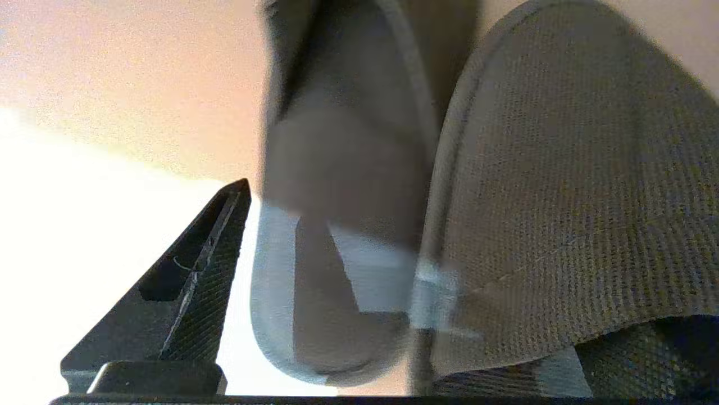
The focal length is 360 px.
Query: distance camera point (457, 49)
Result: Roughly 14.5 centimeters from the viewpoint.
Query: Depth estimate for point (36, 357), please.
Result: Somewhere near 23.0 centimeters.
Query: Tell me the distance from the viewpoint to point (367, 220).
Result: About 12.8 centimeters.
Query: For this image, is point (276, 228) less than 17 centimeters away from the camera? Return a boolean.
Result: true
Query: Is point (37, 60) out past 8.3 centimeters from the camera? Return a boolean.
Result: true
